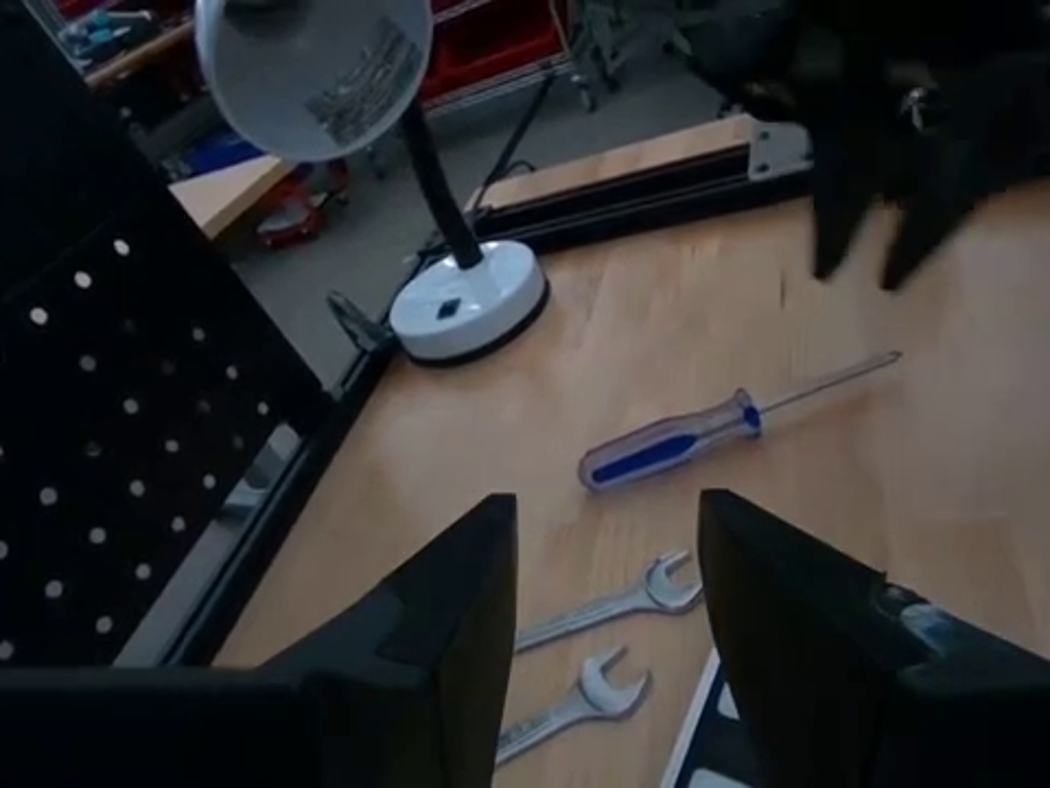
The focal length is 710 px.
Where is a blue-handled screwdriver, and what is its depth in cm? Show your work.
Position in the image: (677, 438)
Opposite edges: (581, 475), (901, 356)
Apparent size = √((901 − 581)² + (475 − 356)²) = 341 px
Actual size ≈ 17.6 cm
Distance from the camera = focal length × actual size ÷ apparent size = 710 × 17.6 ÷ 341 = 36.6 cm
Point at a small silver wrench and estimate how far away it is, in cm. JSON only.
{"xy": [657, 594], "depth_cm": 31.5}
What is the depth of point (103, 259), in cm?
38.7
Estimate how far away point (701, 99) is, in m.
2.752
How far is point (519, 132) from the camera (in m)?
3.295
